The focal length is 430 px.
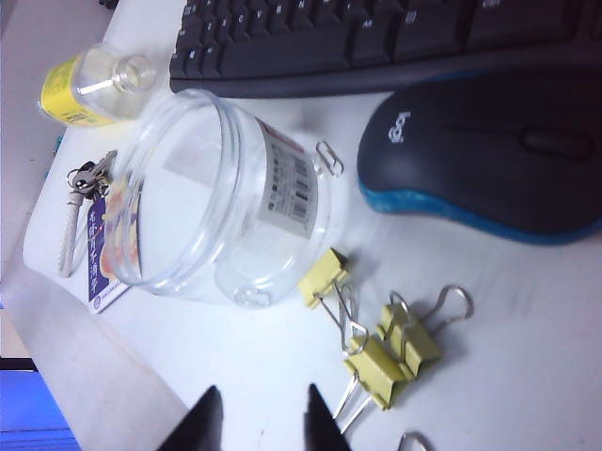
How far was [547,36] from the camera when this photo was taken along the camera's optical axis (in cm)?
14.5

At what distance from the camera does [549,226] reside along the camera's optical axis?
13.0 cm

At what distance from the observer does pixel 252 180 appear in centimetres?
18.1

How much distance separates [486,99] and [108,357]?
1.211 ft

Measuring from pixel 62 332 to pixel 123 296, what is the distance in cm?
18.4

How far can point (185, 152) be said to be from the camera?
0.774 feet

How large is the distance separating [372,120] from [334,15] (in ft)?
0.259

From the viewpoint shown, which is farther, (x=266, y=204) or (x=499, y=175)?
(x=266, y=204)

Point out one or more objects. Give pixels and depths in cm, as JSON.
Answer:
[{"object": "clips", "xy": [381, 351], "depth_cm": 16.7}]

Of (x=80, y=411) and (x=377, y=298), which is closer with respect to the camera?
(x=377, y=298)

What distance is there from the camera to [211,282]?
0.623 feet

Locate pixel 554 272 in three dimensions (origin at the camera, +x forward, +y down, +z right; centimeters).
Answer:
(14.4, 1.6, 8.3)

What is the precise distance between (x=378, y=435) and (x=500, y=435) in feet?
0.154

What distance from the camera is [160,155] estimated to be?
0.238 metres

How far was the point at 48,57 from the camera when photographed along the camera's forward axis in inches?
27.00

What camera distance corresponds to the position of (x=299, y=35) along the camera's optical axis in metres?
0.233

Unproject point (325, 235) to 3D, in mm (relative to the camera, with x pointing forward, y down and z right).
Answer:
(215, 6, 10)
